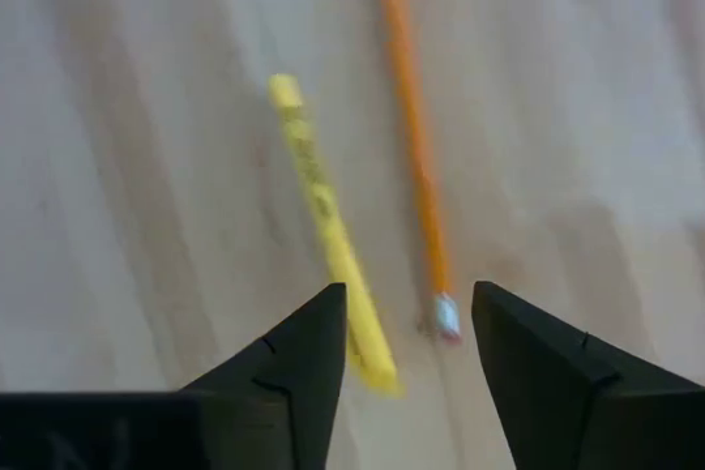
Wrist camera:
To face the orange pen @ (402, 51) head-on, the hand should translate 2 mm left and 64 mm up.
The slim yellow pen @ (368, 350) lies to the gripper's left.
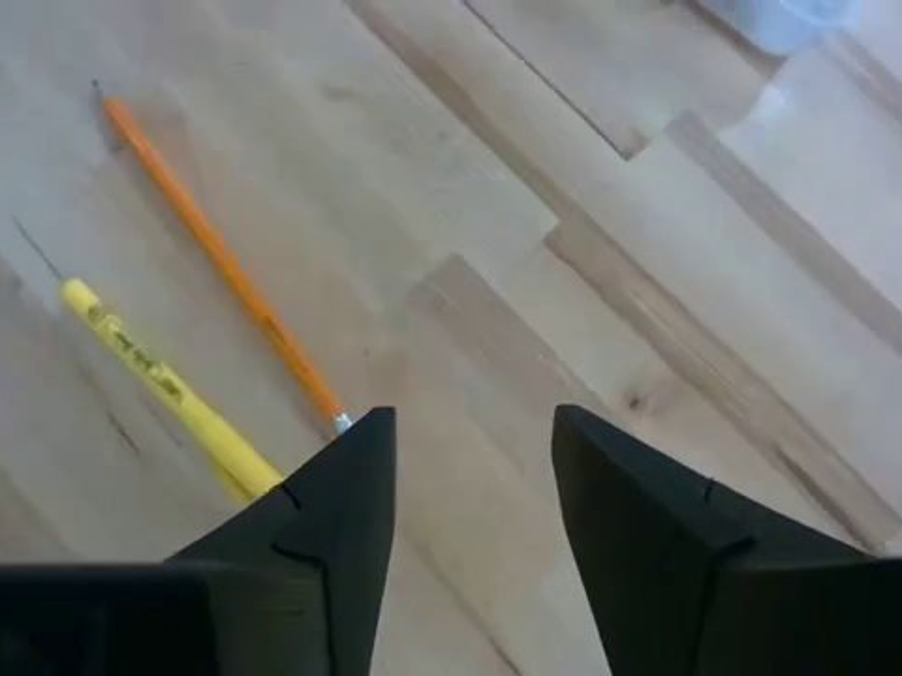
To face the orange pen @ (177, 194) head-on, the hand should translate 112 mm left and 23 mm up.
